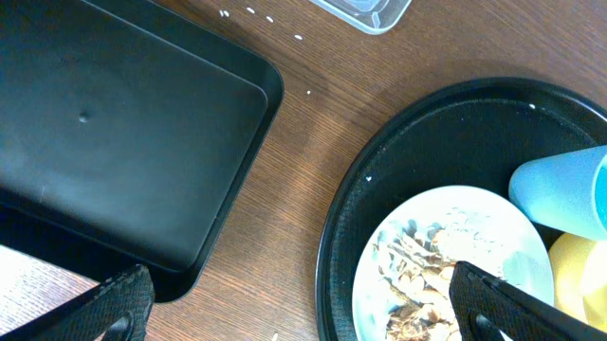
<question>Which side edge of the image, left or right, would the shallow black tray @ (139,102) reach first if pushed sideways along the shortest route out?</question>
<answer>Left</answer>
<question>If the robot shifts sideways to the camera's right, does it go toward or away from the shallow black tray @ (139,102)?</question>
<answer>Away from</answer>
